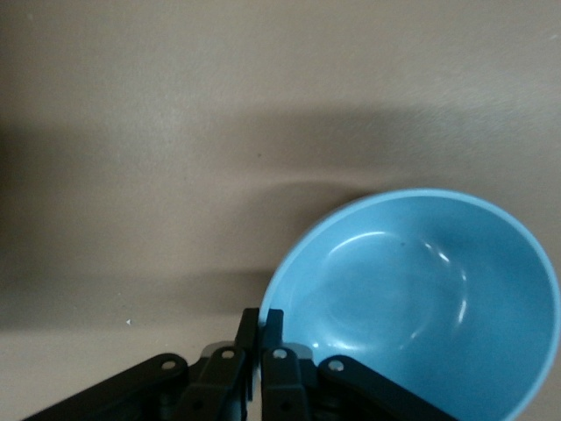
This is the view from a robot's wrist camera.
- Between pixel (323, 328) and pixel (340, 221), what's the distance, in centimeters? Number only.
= 6.1
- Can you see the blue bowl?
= yes
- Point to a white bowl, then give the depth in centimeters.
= not in view
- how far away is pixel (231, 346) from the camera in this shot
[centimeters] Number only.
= 12.5
